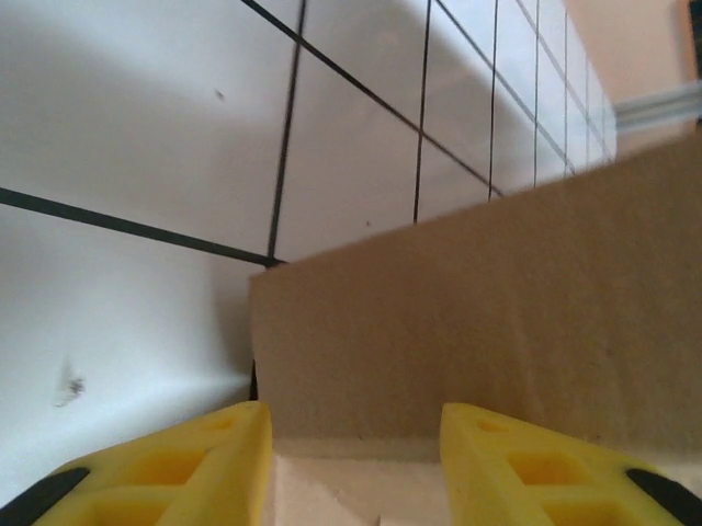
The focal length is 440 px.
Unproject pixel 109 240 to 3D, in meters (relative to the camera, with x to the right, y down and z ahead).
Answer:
(-0.071, -0.007, 0.128)

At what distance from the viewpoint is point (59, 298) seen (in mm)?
117

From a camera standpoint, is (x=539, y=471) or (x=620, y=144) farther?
(x=620, y=144)

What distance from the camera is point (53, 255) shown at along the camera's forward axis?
0.117 meters

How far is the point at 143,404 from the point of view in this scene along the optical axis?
5.22 inches

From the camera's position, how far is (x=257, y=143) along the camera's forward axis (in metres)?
0.170

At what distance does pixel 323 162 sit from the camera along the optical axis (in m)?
0.197

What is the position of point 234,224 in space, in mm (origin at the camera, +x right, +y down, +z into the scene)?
(-42, -15, 161)

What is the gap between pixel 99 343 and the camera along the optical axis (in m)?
0.124

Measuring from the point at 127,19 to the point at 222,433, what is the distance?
13.1cm

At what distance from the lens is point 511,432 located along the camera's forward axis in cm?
7.6

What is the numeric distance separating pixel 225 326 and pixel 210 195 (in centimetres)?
4.7

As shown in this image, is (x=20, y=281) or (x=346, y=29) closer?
(x=20, y=281)

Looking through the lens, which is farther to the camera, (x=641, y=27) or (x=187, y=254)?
(x=641, y=27)

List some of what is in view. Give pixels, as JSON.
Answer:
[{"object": "cardboard wall", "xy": [494, 330]}]

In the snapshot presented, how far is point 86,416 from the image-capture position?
12.1 centimetres

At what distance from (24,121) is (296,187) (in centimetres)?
9.6

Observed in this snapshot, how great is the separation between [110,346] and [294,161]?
3.98 inches
